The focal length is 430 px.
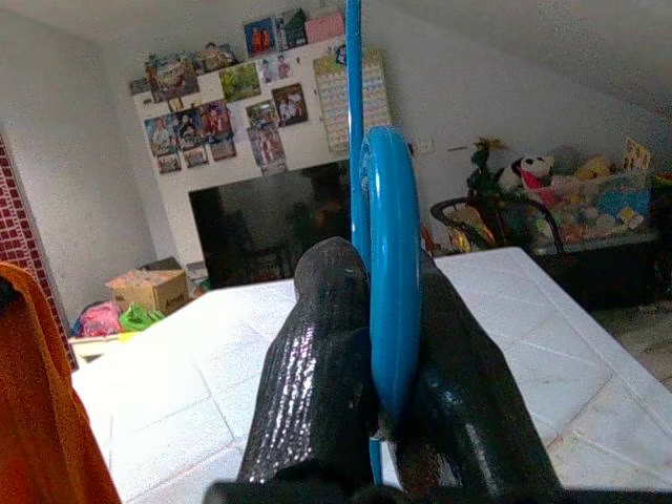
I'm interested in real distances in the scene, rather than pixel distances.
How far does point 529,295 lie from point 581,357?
0.695 feet

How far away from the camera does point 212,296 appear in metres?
1.034

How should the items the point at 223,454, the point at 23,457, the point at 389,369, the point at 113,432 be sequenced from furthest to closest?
1. the point at 113,432
2. the point at 223,454
3. the point at 23,457
4. the point at 389,369

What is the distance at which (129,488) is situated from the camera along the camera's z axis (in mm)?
359

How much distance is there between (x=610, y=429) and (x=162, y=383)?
1.659 feet

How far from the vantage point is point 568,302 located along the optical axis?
0.581 meters

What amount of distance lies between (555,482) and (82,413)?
301mm

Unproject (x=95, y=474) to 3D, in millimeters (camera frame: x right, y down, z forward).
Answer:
(-153, 144, 271)

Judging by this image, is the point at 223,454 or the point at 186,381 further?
the point at 186,381

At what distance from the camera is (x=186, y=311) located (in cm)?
93.8

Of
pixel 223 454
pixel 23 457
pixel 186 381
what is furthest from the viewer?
pixel 186 381

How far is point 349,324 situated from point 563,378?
1.357ft

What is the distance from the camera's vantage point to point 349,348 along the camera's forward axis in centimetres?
6.1

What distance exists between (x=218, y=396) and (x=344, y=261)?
0.477 m

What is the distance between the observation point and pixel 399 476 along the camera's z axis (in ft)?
0.215

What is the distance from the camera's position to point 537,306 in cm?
59.1

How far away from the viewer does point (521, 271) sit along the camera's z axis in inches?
30.24

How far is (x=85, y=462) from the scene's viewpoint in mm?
264

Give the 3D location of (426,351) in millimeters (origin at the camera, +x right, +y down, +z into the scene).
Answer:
(13, 15, 63)

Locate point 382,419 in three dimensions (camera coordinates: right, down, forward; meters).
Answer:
(0.007, 0.025, 0.062)

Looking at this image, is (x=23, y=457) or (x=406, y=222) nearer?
(x=406, y=222)

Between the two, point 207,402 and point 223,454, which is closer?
point 223,454

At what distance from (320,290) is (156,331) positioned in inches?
33.35
